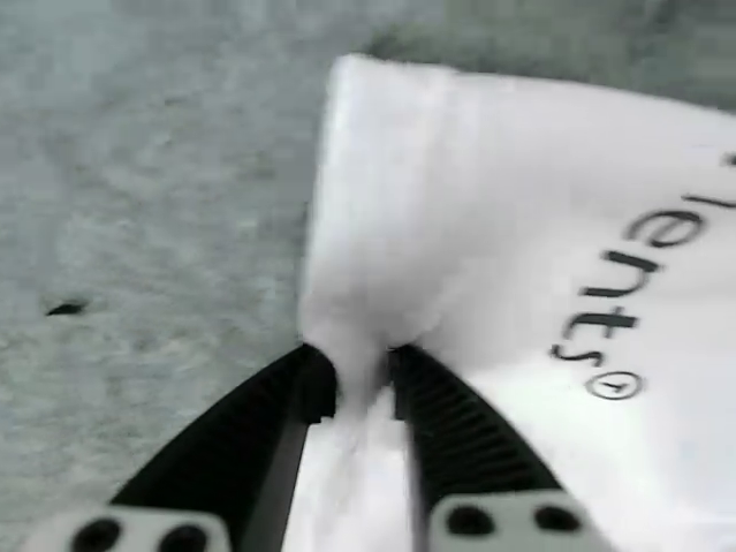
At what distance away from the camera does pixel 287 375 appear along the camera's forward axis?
11.5 centimetres

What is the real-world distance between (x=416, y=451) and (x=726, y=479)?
98 mm

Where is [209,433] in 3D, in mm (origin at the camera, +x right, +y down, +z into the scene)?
(-29, 29, 95)

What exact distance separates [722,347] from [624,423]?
0.029 m

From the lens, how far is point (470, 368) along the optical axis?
0.438ft

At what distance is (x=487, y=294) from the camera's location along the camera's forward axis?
0.404 feet

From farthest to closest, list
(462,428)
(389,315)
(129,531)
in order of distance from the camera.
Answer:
(389,315), (462,428), (129,531)

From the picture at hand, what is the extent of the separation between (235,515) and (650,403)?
105 mm

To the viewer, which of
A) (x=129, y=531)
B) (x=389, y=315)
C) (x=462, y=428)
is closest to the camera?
(x=129, y=531)

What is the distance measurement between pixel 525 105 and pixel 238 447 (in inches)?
3.31

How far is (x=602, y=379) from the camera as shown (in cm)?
13.2

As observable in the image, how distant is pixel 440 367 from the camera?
0.116 metres

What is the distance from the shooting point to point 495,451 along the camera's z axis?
3.60 inches

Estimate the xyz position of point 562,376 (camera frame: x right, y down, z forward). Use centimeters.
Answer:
(4.8, 2.5, 13.3)

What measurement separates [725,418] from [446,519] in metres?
0.098

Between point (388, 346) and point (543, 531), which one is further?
point (388, 346)

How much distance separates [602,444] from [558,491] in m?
0.066

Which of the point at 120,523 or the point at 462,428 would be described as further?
the point at 462,428

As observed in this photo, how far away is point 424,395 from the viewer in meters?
0.107

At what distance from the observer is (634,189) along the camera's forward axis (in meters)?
0.108

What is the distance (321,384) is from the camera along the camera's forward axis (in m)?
0.121

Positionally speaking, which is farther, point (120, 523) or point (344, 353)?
point (344, 353)

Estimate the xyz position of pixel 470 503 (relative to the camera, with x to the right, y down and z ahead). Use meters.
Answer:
(0.015, 0.032, 0.076)
